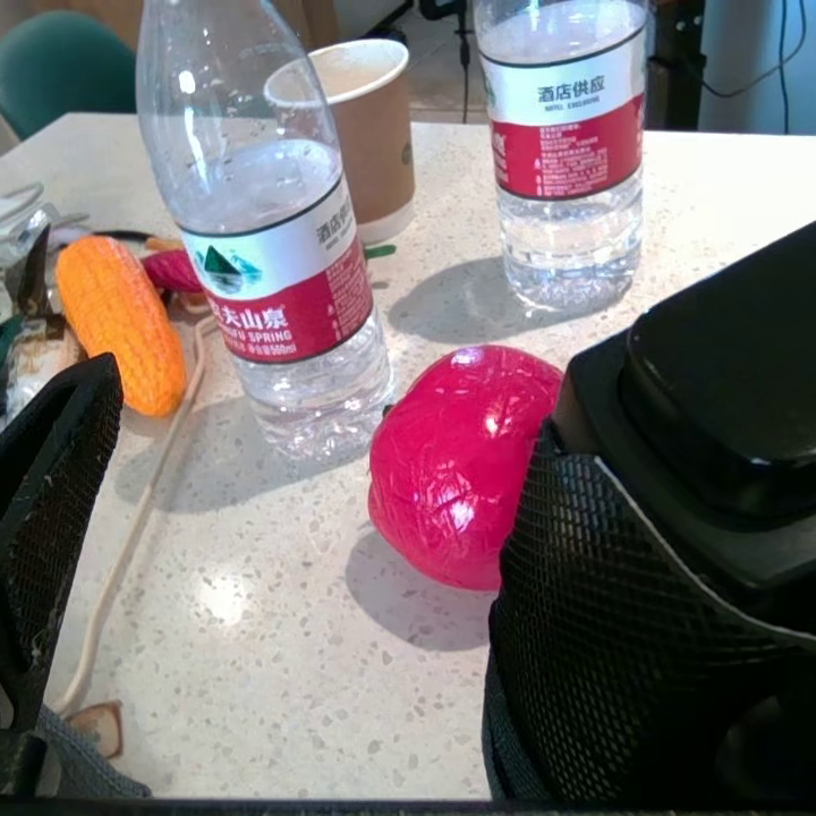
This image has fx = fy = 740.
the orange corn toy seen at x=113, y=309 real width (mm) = 45
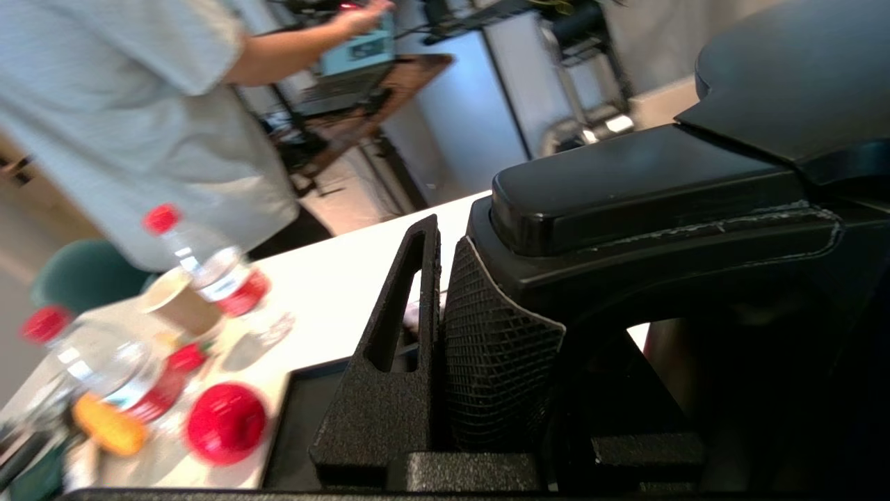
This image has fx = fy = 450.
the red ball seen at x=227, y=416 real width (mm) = 74
